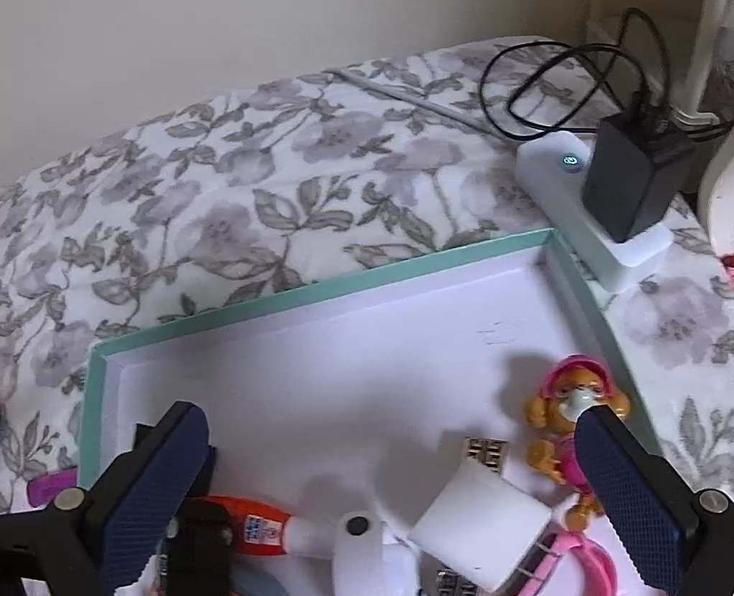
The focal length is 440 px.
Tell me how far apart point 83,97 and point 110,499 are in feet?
1.724

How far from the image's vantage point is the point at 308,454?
0.215 m

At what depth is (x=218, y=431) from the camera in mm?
229

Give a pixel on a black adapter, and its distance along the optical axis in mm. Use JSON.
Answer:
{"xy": [631, 184], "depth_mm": 184}

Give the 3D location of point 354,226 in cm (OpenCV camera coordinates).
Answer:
(-0.8, -4.7, 28.9)

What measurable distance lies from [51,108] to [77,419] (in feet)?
1.321

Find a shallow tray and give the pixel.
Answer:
(307, 284)

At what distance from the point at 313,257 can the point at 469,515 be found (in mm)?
185

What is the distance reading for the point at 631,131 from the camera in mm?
171

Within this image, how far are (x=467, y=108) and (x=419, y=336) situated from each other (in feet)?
0.701

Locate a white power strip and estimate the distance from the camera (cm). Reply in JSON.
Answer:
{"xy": [596, 236], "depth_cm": 22.3}

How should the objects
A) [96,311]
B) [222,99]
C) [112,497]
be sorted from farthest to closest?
[222,99] > [96,311] > [112,497]

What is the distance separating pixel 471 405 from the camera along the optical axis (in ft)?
0.701

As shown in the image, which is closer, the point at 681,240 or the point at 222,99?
the point at 681,240

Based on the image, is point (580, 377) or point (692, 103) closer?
point (580, 377)

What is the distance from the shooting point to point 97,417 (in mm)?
225

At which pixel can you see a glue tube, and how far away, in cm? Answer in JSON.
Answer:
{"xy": [264, 535], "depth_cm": 17.6}

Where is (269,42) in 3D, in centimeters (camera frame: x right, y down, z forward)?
(-10.7, -27.0, 40.6)

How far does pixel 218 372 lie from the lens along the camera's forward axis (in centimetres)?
24.7

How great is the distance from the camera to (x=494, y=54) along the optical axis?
15.10 inches

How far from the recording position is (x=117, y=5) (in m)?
0.337
